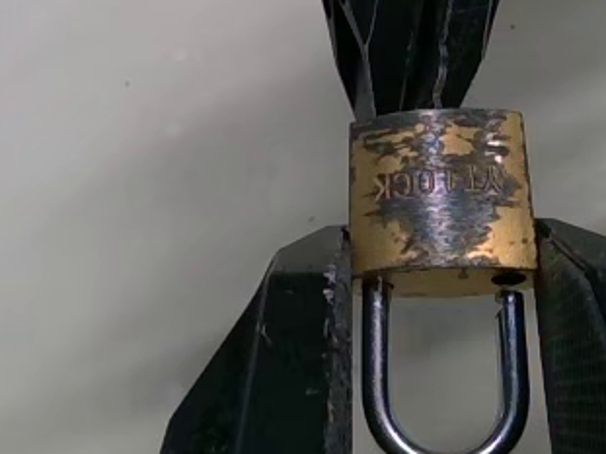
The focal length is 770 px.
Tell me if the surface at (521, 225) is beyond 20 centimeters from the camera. No.
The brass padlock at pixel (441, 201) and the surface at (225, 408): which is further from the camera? The brass padlock at pixel (441, 201).
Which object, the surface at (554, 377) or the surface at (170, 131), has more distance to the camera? The surface at (170, 131).
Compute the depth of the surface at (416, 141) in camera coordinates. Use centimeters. 9.5 centimeters.
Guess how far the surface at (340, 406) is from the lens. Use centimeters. 6.9 centimeters.
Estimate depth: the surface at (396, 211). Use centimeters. 9.4 centimeters.
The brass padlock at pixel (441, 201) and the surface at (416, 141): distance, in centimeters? 0.9 centimeters.
